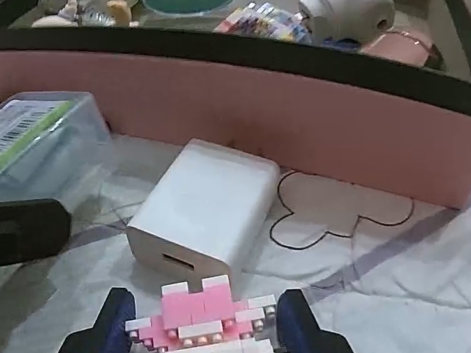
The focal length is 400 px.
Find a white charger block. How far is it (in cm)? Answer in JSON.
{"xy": [195, 228], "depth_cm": 12.7}
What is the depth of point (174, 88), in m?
0.16
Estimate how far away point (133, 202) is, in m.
0.16
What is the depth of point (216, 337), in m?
0.10
